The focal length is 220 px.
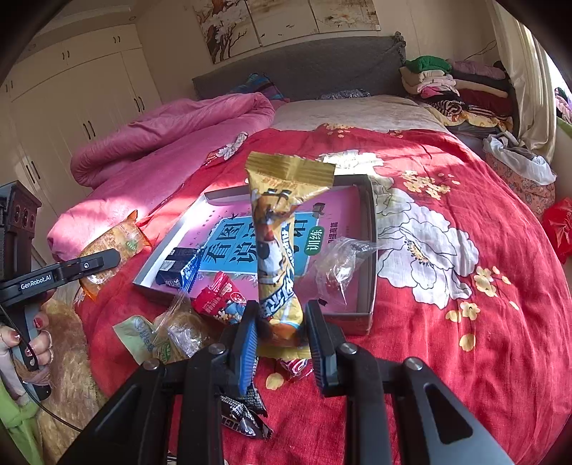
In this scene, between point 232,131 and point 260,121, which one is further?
point 260,121

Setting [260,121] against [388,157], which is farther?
[260,121]

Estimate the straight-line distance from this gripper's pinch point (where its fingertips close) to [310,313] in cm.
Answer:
2.6

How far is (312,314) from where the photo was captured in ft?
0.347

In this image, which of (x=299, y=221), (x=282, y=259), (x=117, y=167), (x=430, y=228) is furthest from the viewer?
(x=117, y=167)

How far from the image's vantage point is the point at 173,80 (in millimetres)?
1854

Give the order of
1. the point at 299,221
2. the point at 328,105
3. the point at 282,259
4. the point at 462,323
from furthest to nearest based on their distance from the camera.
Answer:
the point at 328,105 > the point at 299,221 > the point at 462,323 > the point at 282,259

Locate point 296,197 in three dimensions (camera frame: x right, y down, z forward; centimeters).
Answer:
(0.5, -2.1, 8.5)

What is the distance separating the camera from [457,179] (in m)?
0.290

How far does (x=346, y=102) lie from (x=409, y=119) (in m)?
0.651

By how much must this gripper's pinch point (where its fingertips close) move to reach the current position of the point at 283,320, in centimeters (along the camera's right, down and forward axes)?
(-0.1, -0.3, -2.9)

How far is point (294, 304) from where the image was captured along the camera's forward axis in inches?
3.99

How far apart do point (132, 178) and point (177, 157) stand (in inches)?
6.09

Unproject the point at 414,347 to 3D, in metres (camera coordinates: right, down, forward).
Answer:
(0.103, 0.077, 0.139)

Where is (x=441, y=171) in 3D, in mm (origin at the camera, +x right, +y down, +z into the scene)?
(303, -150, 321)

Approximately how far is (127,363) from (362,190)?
1.323 feet

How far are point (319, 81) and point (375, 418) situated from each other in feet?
6.994

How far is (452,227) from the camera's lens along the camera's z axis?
0.214 meters

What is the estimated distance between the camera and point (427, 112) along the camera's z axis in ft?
2.363

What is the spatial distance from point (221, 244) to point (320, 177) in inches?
9.81

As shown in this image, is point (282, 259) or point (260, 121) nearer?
point (282, 259)

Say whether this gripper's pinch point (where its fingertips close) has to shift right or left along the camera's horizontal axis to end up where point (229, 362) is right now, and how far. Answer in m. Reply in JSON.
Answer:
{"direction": "left", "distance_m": 0.022}

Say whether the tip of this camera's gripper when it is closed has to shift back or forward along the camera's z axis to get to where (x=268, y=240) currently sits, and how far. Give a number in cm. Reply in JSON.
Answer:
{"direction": "back", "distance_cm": 4.6}

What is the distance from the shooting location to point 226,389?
2.58 inches

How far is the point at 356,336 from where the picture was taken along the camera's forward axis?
177 millimetres

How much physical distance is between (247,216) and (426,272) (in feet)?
0.890

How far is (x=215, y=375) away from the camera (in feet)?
0.218
